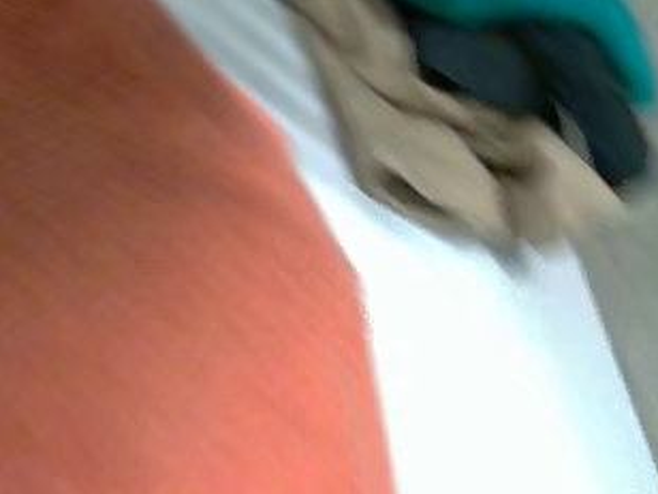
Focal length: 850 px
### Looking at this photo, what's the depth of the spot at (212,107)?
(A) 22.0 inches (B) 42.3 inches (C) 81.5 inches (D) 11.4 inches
D

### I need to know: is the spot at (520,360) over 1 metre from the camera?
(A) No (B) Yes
A

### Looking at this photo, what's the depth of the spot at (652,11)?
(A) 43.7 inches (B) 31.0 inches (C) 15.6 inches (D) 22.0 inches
B

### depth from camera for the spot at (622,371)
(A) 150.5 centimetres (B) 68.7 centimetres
B

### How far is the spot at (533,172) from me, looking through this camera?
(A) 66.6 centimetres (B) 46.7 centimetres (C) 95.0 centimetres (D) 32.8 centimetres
B

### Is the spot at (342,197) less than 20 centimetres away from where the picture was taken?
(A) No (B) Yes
A

